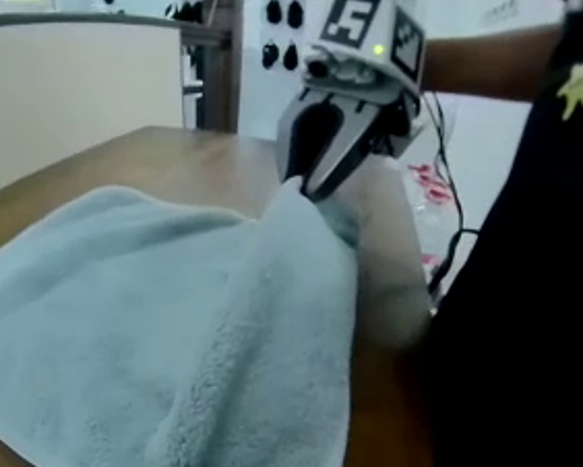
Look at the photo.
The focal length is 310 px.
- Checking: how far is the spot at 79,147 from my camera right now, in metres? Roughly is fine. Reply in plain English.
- By my estimate, the spot at 79,147 is 0.53 m from the camera.
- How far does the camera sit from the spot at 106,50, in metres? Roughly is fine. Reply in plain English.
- The estimated depth of the spot at 106,50 from the camera is 0.56 m.
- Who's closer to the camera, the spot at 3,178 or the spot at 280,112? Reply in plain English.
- Looking at the spot at 3,178 and the spot at 280,112, the camera sits closer to the spot at 3,178.
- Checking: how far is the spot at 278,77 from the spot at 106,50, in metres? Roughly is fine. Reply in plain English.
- Going straight from the spot at 278,77 to the spot at 106,50 covers 2.78 m.
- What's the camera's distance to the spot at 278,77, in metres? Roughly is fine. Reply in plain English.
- The spot at 278,77 sits 3.10 m from the camera.
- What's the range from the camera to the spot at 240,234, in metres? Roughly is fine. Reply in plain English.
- The distance between the lens and the spot at 240,234 is 0.32 m.
